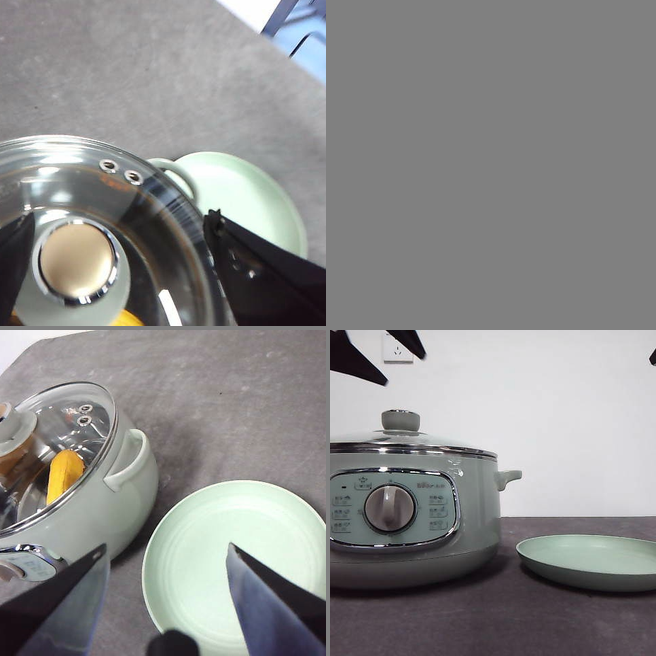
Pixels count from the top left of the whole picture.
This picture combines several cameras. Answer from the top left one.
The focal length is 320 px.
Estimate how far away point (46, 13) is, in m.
0.62
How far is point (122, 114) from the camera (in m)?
0.51
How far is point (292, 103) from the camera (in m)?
0.64
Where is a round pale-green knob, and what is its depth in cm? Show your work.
Position in the image: (76, 261)
Opposite edges: (49, 287), (104, 233)
Apparent size = √((104 - 49)² + (287 - 233)²) = 77 px
Actual size ≈ 4.0 cm
Distance from the camera = focal length · actual size / apparent size = 320 · 4.0 / 77 = 16.6 cm
